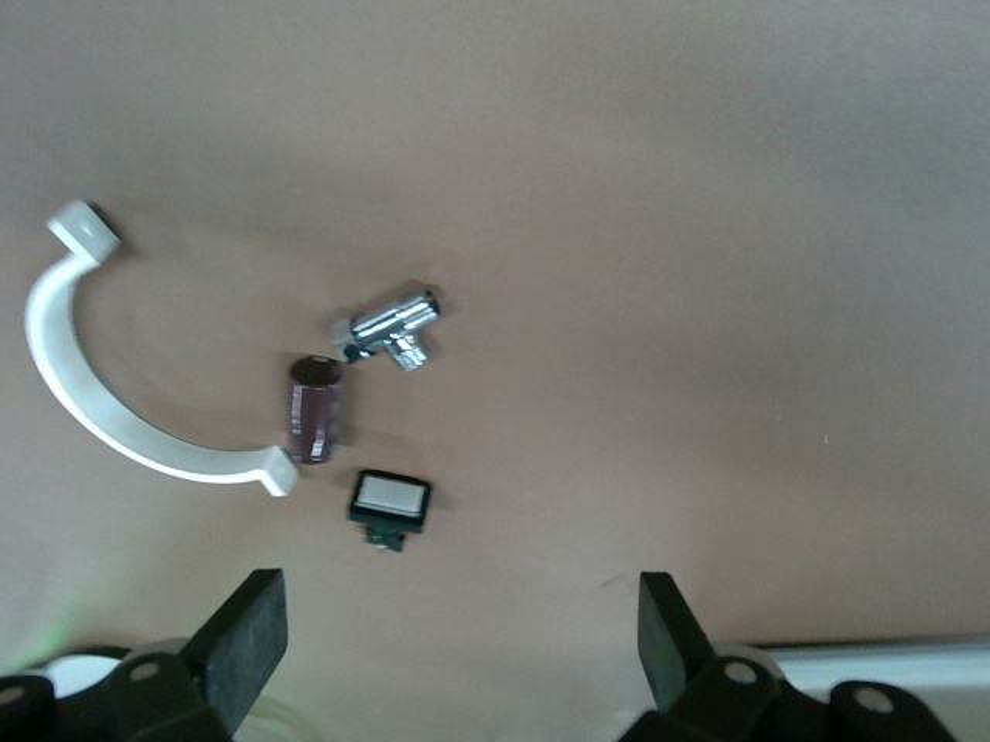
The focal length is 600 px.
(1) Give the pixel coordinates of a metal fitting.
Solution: column 395, row 328
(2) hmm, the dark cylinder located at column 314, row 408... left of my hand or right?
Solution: left
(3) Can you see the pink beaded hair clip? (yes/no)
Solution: no
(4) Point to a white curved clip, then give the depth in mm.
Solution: column 110, row 418, 373 millimeters
